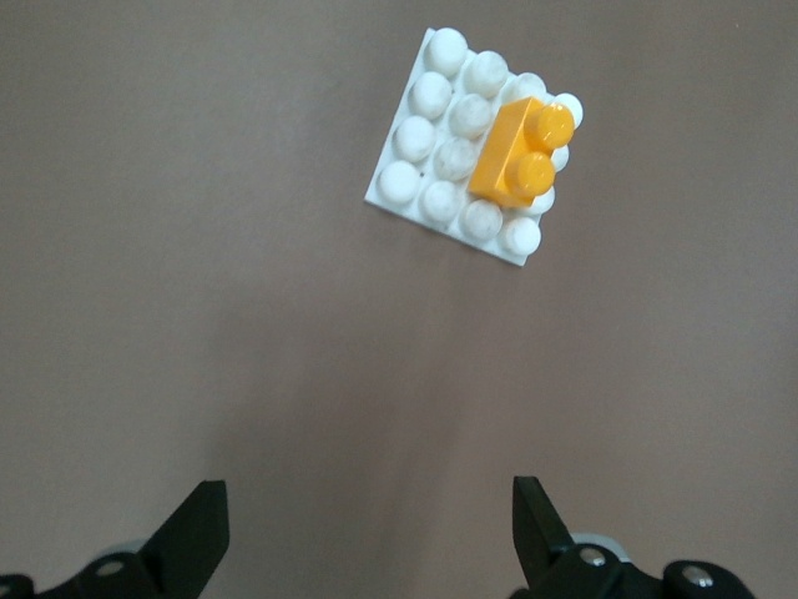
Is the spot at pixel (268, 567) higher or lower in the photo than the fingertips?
Lower
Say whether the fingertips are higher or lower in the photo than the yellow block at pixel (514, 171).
Lower
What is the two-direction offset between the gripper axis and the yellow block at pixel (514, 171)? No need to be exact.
Right by 0.08 m; up by 0.13 m
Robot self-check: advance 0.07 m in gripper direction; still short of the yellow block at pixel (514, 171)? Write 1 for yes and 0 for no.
1
